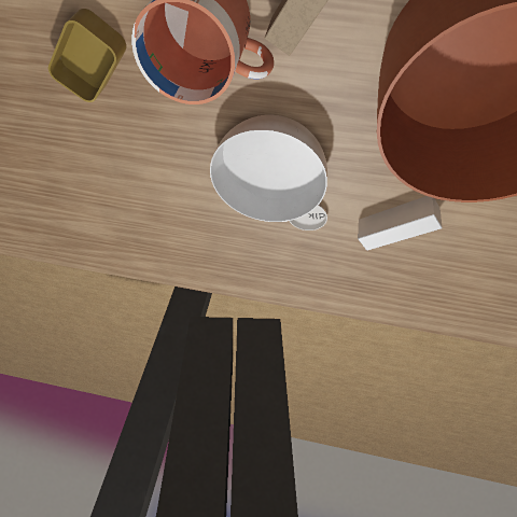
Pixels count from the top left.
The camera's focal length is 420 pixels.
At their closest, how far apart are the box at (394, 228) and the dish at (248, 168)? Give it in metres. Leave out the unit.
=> 0.080
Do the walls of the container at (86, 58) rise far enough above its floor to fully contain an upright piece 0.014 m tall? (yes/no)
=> Yes
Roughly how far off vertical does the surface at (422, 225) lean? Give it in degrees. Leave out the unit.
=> 89
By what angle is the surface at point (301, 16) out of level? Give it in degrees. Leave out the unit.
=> 0
